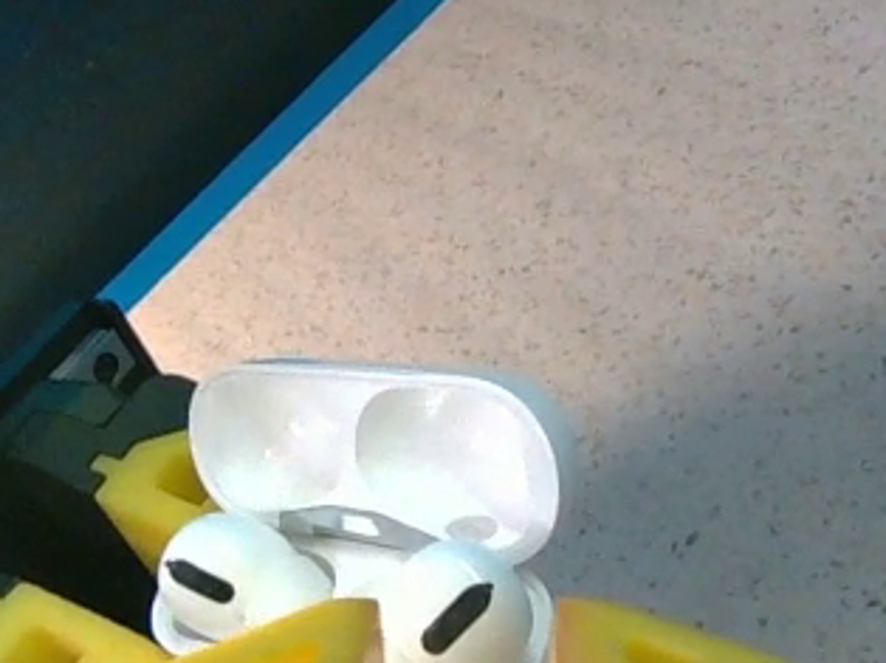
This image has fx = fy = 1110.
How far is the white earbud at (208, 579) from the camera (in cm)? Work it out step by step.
Real size ~ 1.7 cm
Endpoints: (162, 597), (291, 547)
Size in pixels = sqrt((291 - 162)**2 + (597 - 547)**2) = 138 px
Depth = focal length * real size / size in pixels = 1110 * 1.7 / 138 = 13.7 cm
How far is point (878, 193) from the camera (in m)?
0.413
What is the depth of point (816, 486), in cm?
34.9
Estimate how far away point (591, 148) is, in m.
0.522
